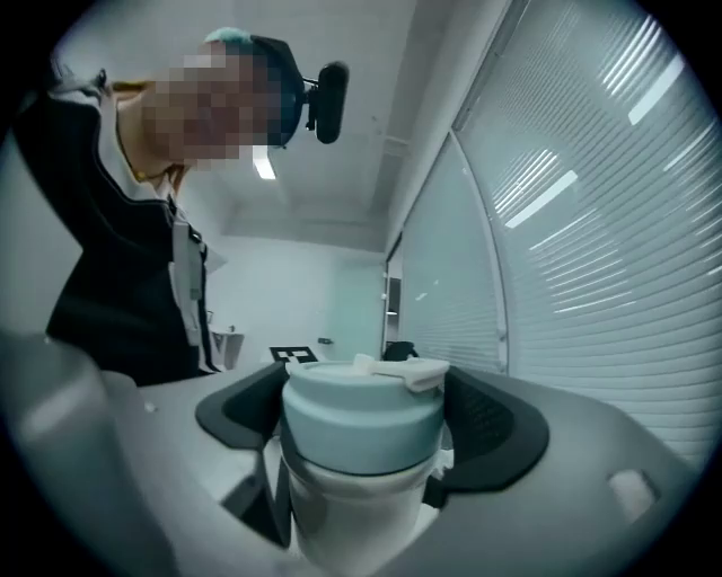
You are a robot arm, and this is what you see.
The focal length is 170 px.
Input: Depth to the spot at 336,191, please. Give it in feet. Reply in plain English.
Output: The range from the camera to the spot at 336,191 is 9.0 ft.
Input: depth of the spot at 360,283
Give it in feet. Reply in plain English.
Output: In this image, the depth of the spot at 360,283 is roughly 8.6 ft.
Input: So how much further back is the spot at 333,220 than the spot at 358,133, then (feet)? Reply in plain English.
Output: The spot at 333,220 sits deeper in the scene than the spot at 358,133, by 3.8 ft.
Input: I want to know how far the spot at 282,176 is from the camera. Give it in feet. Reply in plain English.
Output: The depth of the spot at 282,176 is 7.8 ft.
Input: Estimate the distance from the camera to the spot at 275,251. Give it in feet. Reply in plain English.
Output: The depth of the spot at 275,251 is 8.8 ft.
